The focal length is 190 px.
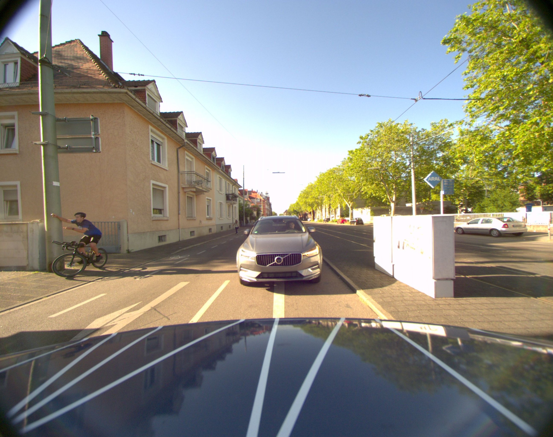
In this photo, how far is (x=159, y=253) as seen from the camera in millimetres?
9926

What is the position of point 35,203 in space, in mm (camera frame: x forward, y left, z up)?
(9240, 11539, 817)

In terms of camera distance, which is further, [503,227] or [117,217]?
[503,227]

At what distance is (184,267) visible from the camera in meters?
7.31

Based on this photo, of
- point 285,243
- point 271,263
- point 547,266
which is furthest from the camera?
point 547,266

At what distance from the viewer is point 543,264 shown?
18.8ft

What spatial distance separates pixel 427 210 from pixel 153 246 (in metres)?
52.2

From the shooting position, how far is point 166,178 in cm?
1256

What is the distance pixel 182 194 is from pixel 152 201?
3330mm

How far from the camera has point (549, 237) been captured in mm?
12532

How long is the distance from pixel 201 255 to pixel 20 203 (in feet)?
29.2

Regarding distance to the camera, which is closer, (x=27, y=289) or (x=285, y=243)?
(x=285, y=243)

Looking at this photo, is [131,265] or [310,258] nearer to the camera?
[310,258]

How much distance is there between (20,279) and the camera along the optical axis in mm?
5492

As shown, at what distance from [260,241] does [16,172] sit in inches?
510

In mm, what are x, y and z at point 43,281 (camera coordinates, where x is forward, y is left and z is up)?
(5483, 6608, -1731)

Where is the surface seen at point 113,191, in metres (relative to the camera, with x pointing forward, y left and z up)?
(9.21, 7.79, 1.38)

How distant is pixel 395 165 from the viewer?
27.4 meters

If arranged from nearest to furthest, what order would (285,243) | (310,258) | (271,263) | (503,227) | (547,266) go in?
1. (271,263)
2. (310,258)
3. (285,243)
4. (547,266)
5. (503,227)

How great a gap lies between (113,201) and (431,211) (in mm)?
54453

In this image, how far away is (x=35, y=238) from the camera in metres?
5.79

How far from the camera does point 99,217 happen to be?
9.25m

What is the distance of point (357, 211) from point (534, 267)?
47.7 meters
